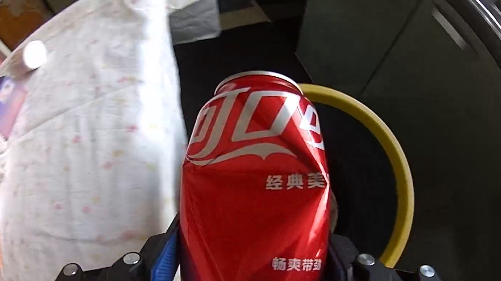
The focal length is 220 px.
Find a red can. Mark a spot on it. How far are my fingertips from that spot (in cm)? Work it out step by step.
Where the fingertips would meet: pixel (250, 221), depth ≈ 12.9 cm
Red can: pixel (255, 191), depth ≈ 8.6 cm
Forward = object depth - fingertip depth = 8.6 - 12.9 = -4.3 cm
Right of the fingertips ≈ 0.2 cm
Down from the fingertips ≈ -2.5 cm
Distance = √(forward² + right² + down²) = √((-4.3)² + 0.2² + (-2.5)²) = 5.0 cm
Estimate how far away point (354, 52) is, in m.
0.563
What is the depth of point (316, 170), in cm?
8.7
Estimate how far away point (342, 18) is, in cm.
52.9
